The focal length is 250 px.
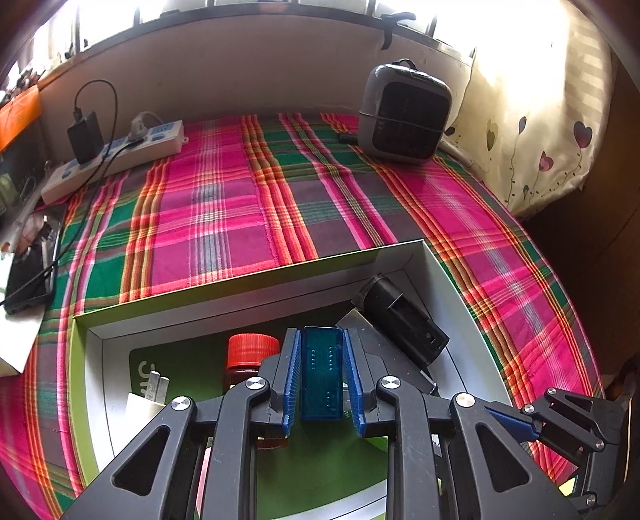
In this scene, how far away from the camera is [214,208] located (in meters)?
0.204

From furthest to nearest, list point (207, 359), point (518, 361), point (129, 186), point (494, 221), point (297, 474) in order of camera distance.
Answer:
point (494, 221) → point (129, 186) → point (518, 361) → point (207, 359) → point (297, 474)

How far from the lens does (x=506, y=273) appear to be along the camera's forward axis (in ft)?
0.694

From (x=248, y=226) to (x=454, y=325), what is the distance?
0.173m

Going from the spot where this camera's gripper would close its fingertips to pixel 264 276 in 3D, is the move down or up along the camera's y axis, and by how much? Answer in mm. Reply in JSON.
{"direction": "up", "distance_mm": 32}

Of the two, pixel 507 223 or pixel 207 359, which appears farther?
pixel 507 223

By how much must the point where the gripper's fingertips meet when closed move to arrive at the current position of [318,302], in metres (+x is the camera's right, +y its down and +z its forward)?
(0.000, -0.015, 0.029)

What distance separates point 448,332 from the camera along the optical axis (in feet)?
0.490

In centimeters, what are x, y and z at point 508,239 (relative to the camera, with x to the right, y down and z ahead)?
(24.8, -4.3, 25.1)

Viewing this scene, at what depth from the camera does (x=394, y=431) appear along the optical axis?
0.204ft

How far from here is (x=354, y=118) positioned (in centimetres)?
38.5

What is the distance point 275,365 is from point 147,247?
0.157m

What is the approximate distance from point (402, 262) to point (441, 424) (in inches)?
5.01

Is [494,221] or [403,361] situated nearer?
[403,361]

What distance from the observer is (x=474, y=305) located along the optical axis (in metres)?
0.181

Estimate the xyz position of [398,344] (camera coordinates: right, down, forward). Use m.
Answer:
(0.048, 0.044, 0.140)

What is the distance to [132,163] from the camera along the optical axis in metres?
0.229

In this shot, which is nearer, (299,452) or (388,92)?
(299,452)

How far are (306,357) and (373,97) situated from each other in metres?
0.283

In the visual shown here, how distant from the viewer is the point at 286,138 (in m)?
0.301

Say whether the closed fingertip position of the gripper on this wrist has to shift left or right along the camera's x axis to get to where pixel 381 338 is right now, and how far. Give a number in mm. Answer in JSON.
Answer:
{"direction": "right", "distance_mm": 38}

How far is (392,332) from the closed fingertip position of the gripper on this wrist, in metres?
0.046

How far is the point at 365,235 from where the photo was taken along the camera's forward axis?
207 mm

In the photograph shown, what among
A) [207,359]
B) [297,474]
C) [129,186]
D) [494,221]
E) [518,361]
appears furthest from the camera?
[494,221]

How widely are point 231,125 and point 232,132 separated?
0.108 ft

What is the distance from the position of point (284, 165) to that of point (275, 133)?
0.102m

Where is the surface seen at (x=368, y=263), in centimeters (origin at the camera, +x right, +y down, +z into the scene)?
(3.2, -0.6, 15.8)
